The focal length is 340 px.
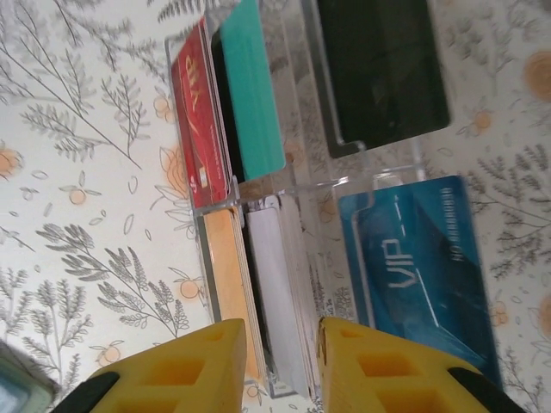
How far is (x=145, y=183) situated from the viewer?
0.21 metres

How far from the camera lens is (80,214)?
20.5 cm

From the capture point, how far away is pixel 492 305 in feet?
0.78

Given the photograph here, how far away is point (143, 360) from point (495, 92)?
0.28m

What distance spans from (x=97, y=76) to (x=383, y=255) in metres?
0.20

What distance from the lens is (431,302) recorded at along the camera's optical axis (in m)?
0.13

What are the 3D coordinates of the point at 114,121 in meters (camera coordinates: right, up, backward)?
(-0.103, 0.053, -0.210)

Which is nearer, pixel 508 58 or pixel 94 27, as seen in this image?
pixel 94 27

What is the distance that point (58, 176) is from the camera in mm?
205

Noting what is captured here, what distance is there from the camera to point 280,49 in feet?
0.74

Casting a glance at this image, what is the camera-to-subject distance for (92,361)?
0.20 m

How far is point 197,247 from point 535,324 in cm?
24.9

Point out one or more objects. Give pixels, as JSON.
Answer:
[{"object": "clear rack", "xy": [297, 129]}]

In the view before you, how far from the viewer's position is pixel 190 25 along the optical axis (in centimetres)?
21.9

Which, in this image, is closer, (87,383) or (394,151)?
(87,383)

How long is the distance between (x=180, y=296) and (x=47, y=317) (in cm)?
7.9

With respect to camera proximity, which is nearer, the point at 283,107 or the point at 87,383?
the point at 87,383

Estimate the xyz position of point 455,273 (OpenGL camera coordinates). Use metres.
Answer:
(0.064, -0.024, -0.121)
